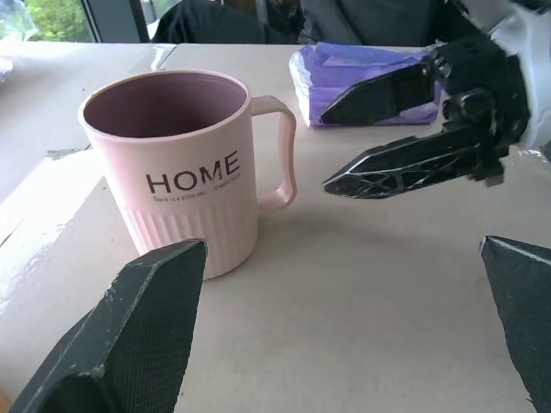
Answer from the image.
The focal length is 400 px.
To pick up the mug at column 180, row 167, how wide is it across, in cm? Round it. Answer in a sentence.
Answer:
In reality, the mug at column 180, row 167 is 10 centimeters wide.
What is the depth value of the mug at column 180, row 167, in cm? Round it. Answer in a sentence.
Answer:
The mug at column 180, row 167 has a depth from the camera of 17 centimeters.
